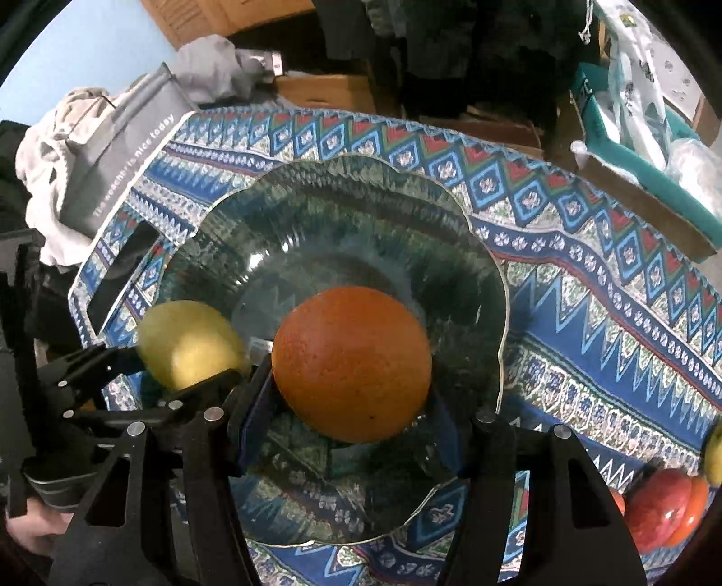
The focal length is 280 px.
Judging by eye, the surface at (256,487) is 0.153m from the camera.
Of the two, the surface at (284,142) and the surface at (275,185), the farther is the surface at (284,142).
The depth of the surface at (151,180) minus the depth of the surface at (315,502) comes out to 0.183m.
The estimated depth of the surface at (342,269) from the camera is 0.193m.
